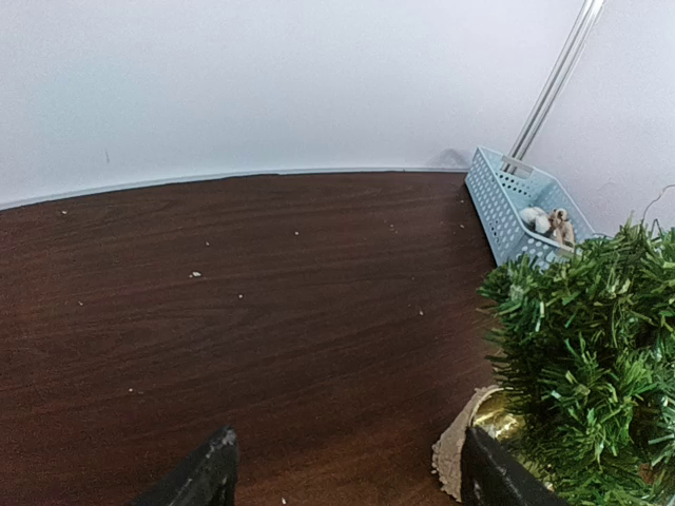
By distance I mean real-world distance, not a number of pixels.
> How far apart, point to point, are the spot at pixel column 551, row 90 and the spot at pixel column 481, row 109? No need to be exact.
9 in
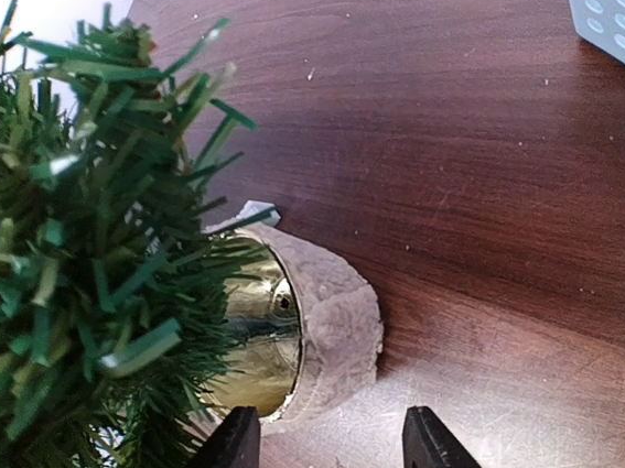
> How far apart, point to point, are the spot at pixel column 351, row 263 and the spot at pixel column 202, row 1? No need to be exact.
15 in
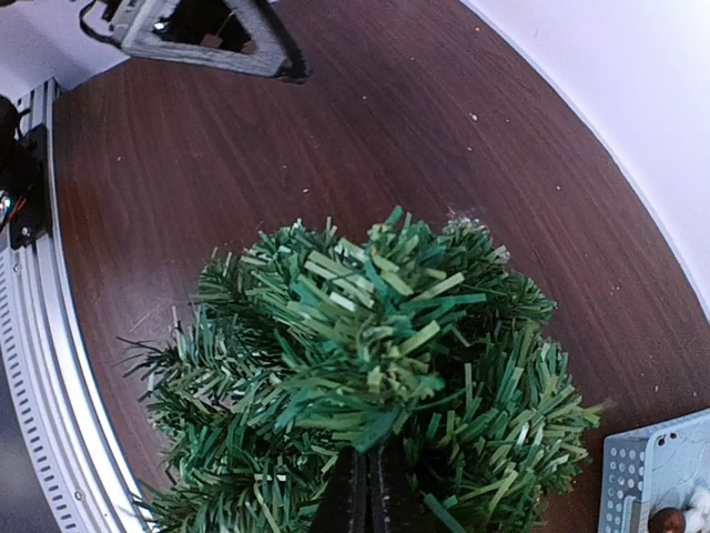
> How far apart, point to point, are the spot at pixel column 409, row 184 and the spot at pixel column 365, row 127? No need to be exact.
4 in
